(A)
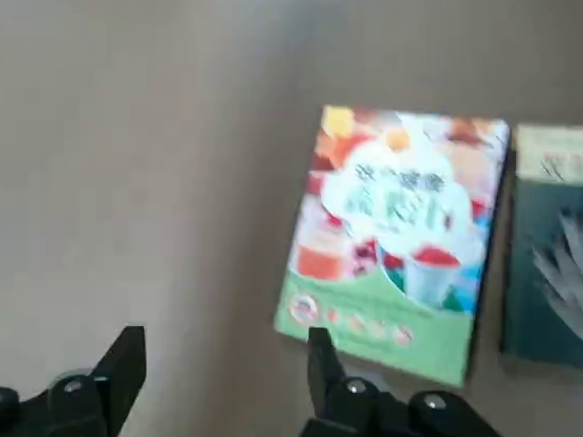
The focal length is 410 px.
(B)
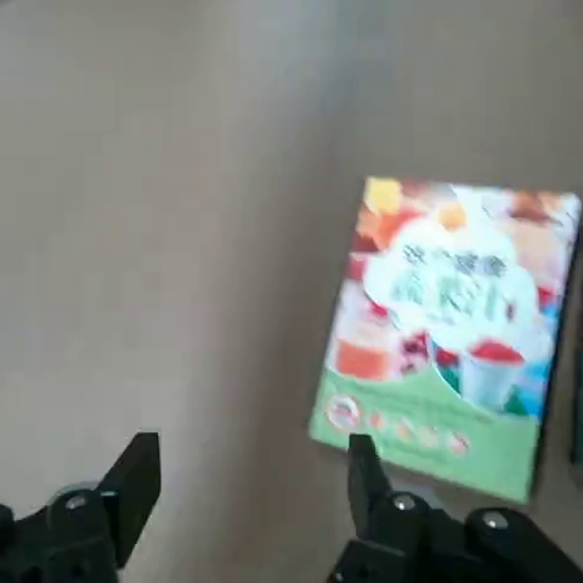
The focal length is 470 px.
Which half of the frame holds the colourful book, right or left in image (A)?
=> right
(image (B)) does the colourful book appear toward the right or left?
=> right
